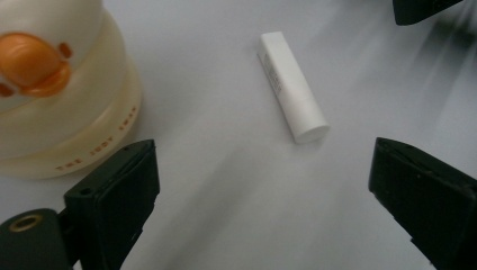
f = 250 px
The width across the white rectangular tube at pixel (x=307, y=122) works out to 0.023 meters.
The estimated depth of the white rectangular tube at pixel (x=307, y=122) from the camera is 0.158 meters.
